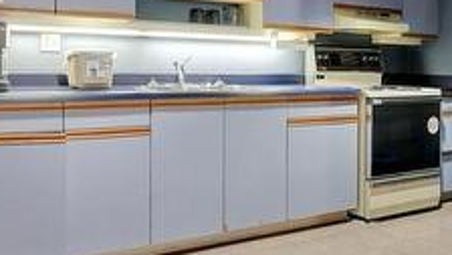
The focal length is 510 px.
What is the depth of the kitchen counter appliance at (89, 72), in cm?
303.5
